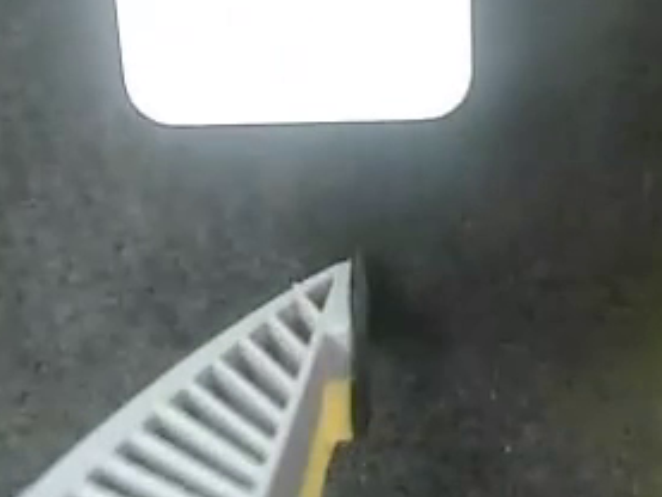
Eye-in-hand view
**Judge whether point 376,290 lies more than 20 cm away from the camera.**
No.

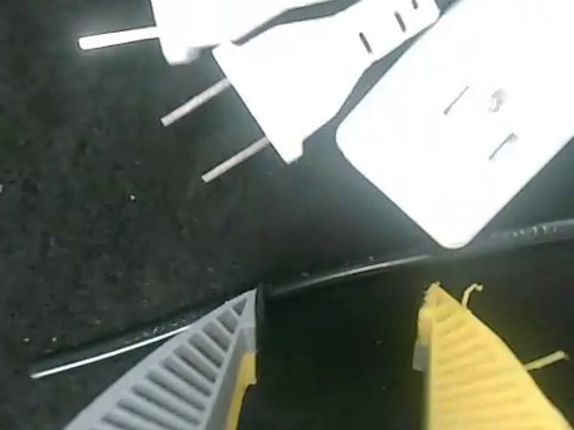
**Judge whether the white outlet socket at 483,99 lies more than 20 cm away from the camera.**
No.

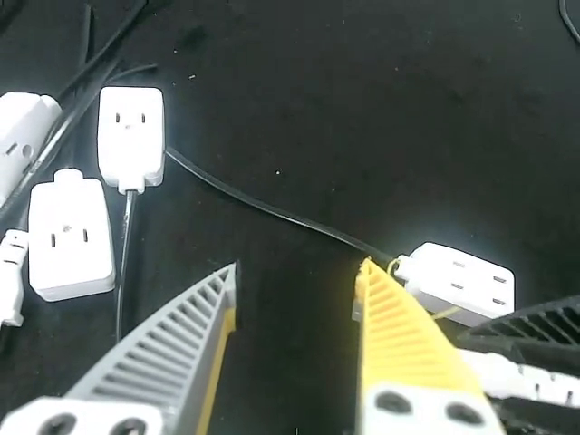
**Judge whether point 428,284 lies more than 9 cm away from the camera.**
Yes.

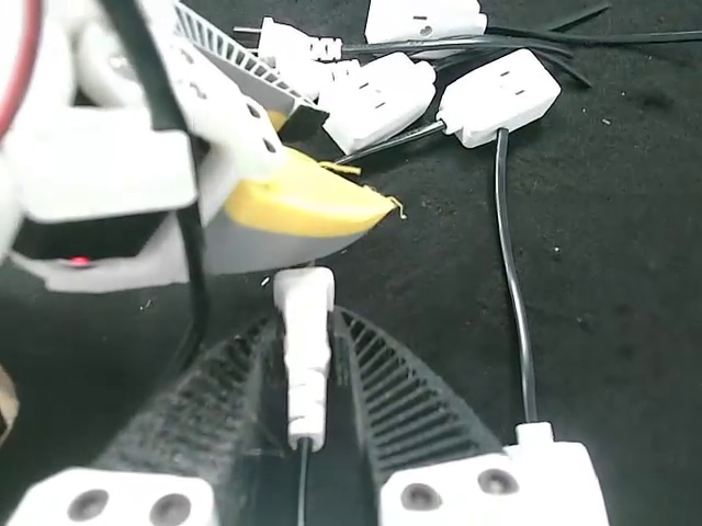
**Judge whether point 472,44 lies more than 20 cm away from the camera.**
Yes.

